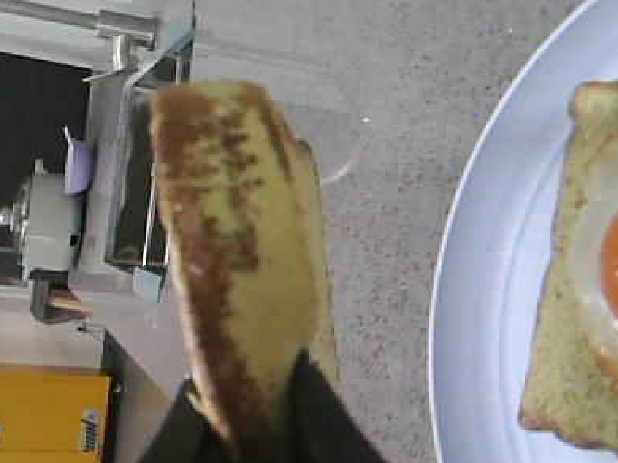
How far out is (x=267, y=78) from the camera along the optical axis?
2.064 ft

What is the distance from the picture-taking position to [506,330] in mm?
301

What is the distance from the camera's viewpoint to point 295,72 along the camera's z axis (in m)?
0.570

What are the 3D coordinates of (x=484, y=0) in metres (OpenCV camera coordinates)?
(0.079, -0.105, 0.363)

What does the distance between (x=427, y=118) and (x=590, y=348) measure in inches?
7.10

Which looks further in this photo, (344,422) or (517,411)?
(517,411)

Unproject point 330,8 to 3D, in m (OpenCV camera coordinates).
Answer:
(0.014, -0.150, 0.526)

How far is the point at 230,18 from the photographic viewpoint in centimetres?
76.1

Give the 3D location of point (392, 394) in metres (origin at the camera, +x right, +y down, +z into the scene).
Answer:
(0.041, 0.080, 0.393)

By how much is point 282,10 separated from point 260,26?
2.21 inches

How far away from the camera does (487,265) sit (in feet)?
1.007

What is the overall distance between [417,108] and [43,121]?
160.8 centimetres

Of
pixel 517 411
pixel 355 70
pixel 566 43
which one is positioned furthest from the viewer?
pixel 355 70

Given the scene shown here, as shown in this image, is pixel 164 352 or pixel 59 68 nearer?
pixel 164 352

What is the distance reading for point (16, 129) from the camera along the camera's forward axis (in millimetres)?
1820

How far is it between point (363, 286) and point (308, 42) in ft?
0.679

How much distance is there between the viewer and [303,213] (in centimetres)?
11.2

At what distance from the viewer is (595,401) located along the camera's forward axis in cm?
23.8

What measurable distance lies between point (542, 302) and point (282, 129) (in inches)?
6.81

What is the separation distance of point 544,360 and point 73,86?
5.800 feet

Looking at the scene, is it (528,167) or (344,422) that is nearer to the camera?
(344,422)

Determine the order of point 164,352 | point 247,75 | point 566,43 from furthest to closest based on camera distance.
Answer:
point 164,352 > point 247,75 > point 566,43

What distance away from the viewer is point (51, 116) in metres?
1.844
